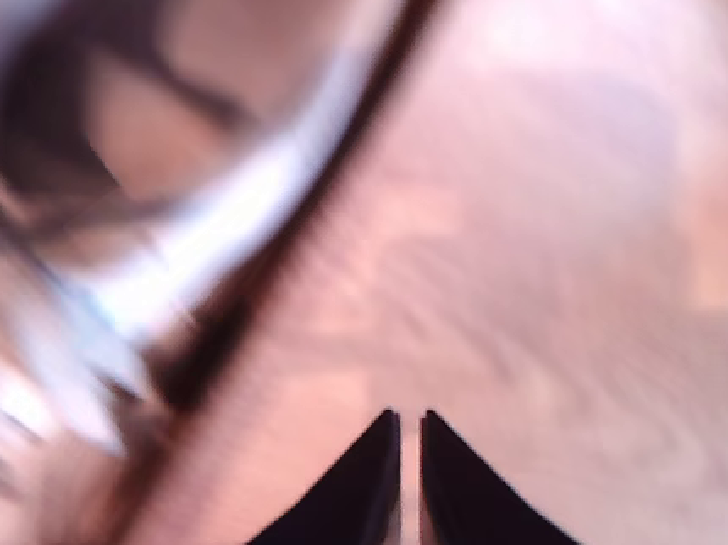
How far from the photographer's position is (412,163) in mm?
267

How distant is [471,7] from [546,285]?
10.3 centimetres

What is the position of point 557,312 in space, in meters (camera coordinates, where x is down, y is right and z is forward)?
(0.014, 0.070, 0.276)

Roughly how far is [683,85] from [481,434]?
15.2cm

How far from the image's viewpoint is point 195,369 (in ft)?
0.827

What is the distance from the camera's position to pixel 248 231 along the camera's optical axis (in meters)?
0.257

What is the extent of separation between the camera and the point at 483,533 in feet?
0.289

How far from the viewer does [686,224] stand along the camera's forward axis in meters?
0.286

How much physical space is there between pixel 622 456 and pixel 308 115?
166 millimetres

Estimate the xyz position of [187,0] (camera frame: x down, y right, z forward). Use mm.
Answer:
(-88, -57, 252)

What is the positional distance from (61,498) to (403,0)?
198 millimetres

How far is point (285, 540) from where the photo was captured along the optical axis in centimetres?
8.8

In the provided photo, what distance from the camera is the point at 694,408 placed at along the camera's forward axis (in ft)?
0.937

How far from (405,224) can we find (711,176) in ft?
0.399

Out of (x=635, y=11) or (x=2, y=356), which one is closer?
(x=2, y=356)

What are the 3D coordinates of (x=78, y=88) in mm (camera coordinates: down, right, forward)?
(-58, -89, 245)

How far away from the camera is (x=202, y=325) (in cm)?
25.3

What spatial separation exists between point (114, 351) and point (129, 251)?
3.2cm

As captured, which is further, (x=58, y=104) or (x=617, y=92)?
(x=617, y=92)

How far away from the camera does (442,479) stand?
10.3 cm
